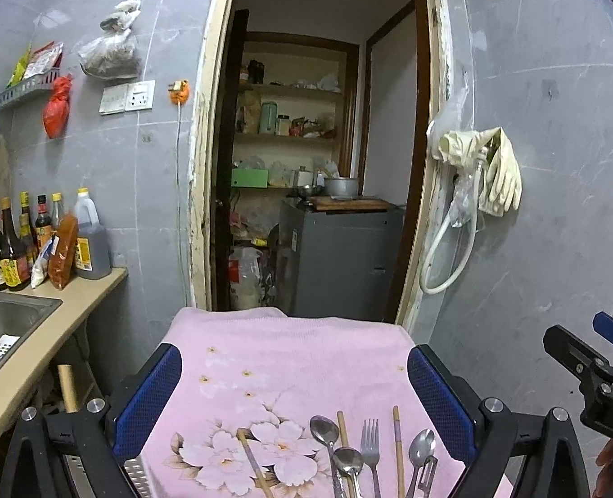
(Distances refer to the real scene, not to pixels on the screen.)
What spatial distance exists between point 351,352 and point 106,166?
0.79 metres

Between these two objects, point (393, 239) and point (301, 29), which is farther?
point (301, 29)

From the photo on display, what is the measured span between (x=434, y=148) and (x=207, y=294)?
2.751ft

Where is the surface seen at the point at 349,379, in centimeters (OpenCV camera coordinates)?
(7.1, 20.9, 40.9)

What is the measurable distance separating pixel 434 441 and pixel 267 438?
22.8cm

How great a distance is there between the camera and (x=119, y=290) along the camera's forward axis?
72.0 cm

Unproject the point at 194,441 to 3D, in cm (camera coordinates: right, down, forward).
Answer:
(-13.6, 23.4, 26.0)

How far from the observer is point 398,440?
0.29m

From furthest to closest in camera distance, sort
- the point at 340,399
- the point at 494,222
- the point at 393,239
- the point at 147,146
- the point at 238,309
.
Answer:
1. the point at 238,309
2. the point at 393,239
3. the point at 494,222
4. the point at 147,146
5. the point at 340,399

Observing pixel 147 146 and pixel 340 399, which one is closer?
pixel 340 399

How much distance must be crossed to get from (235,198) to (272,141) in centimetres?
51.2

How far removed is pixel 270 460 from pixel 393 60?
1814 millimetres

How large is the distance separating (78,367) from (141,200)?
59.8 cm

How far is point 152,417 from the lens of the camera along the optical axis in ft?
0.24

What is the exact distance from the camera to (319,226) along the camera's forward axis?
1162mm

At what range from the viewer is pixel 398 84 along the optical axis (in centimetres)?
129.3

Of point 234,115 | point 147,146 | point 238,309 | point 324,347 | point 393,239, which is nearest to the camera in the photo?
point 324,347

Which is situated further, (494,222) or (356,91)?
(356,91)

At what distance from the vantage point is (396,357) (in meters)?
0.47

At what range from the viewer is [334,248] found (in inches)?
47.40

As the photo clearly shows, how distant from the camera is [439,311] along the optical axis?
0.94 metres

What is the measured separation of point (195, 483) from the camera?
0.666ft

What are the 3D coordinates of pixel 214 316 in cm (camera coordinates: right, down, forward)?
(-18.4, 13.6, 52.5)
